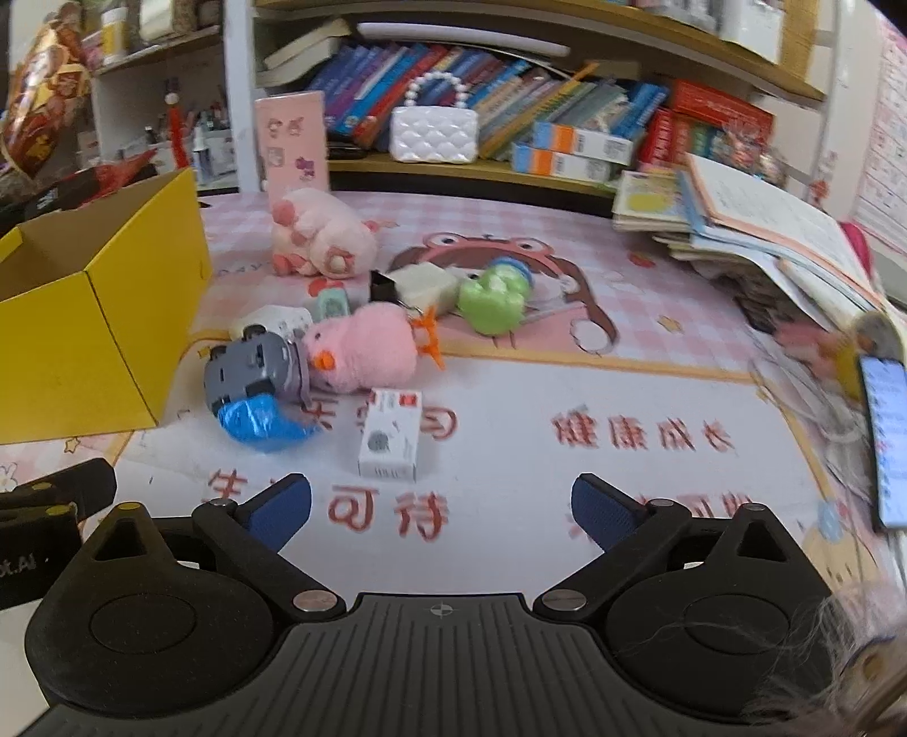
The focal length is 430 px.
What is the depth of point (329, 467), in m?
0.229
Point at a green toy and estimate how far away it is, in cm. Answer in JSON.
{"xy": [494, 297], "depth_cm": 29.9}
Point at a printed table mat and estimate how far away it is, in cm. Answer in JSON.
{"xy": [622, 397], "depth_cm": 28.3}
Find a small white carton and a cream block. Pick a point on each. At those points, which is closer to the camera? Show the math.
Small white carton: at (391, 434), depth ≈ 23.0 cm
Cream block: at (421, 283), depth ≈ 32.4 cm
Depths: 23.0 < 32.4
Closer to the camera: small white carton
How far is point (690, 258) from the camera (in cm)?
43.0
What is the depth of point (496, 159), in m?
0.611
